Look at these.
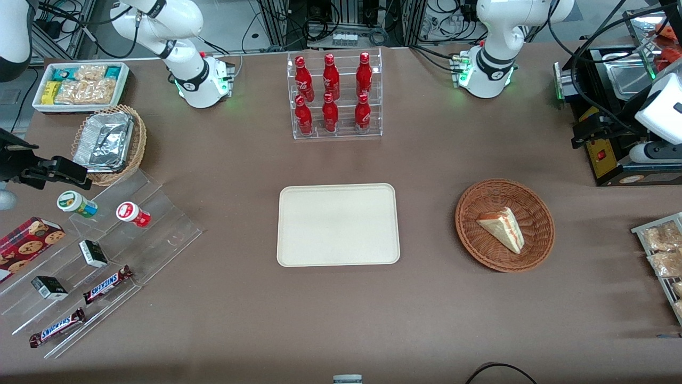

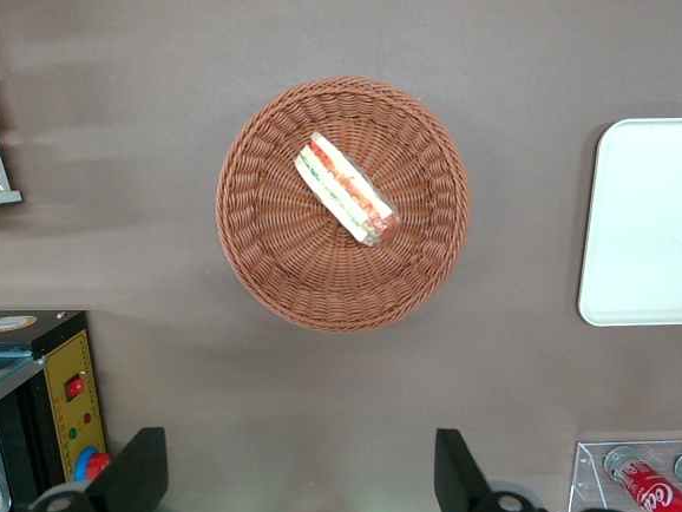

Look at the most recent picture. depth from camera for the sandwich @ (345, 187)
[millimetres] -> ~478 mm
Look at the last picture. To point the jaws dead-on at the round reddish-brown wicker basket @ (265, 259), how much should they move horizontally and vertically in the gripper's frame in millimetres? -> left 77 mm, up 19 mm
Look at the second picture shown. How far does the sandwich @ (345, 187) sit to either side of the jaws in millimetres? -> right 21 mm
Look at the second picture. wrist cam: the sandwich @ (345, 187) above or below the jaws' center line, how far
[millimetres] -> up 104 mm
